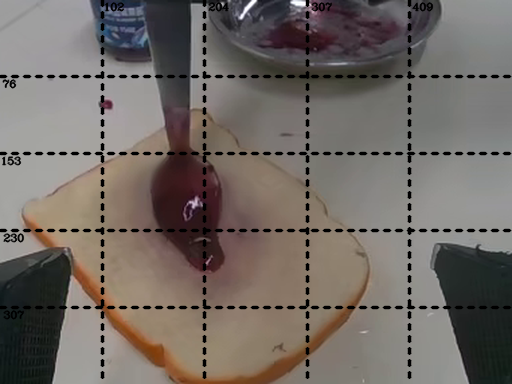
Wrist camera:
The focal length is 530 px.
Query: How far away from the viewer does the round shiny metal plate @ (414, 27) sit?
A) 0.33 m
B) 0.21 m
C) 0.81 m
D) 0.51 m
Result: A)
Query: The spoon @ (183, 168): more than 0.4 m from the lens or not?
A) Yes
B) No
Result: B)
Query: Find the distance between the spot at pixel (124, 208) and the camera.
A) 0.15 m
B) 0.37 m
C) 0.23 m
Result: C)
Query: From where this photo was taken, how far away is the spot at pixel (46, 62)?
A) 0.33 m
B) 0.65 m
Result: A)
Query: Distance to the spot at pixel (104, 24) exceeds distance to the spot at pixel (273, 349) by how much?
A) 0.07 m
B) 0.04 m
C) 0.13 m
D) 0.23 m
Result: C)
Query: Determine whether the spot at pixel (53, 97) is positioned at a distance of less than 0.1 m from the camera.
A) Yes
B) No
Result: B)
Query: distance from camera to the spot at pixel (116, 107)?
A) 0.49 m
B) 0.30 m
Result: B)
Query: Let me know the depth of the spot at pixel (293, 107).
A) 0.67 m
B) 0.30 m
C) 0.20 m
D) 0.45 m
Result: B)
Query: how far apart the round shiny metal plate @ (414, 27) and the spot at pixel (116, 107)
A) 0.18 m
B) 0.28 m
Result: A)
